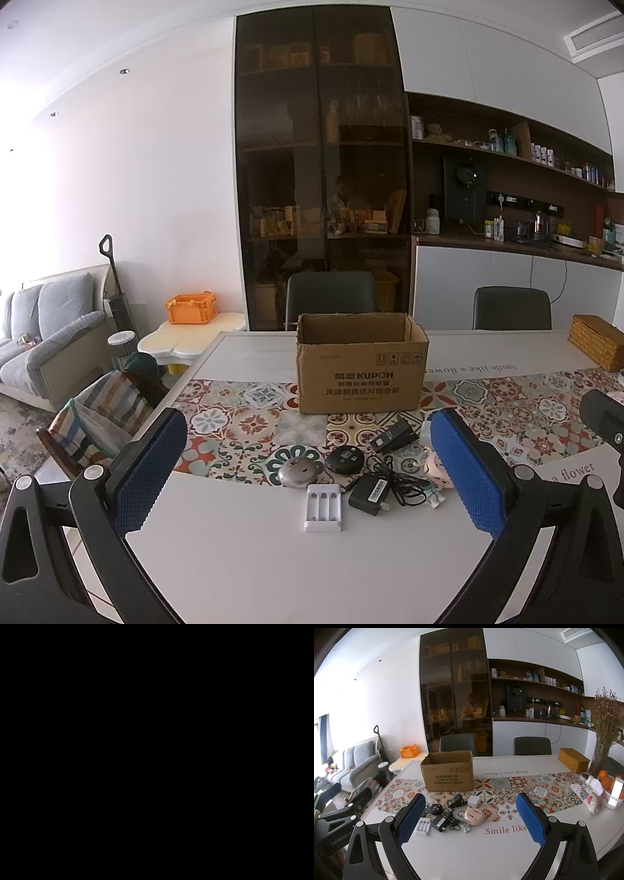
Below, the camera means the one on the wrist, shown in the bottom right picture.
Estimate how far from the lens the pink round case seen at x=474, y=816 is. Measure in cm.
37.5
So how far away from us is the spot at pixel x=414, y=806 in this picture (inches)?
3.4
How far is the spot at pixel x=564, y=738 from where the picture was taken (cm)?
114.8
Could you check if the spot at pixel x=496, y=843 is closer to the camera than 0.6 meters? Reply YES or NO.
YES
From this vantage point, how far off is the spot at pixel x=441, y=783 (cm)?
53.3
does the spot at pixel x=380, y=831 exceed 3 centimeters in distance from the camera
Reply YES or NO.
YES
